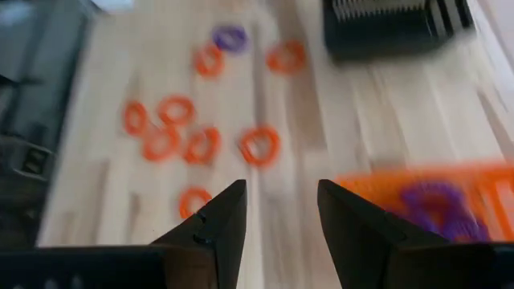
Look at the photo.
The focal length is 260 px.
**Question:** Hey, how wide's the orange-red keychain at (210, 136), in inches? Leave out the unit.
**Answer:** 1.9

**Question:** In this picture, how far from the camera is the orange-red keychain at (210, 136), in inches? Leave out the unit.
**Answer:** 14.1

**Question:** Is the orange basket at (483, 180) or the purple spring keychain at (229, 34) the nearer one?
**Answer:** orange basket

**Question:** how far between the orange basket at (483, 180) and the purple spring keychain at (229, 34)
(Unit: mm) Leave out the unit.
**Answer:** 379

